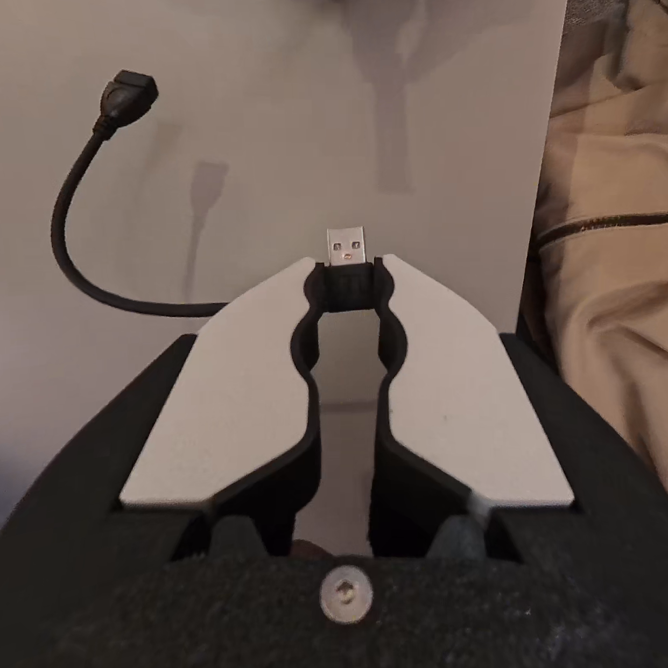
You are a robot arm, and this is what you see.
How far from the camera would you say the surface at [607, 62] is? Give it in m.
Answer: approximately 0.304 metres
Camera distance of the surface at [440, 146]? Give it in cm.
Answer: approximately 22.5 centimetres
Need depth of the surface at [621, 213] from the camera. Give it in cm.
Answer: approximately 27.3 centimetres
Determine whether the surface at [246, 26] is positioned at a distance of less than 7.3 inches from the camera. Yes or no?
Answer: no
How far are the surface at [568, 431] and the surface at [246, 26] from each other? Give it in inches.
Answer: approximately 12.3 inches
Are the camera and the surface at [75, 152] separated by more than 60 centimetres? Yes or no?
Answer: no
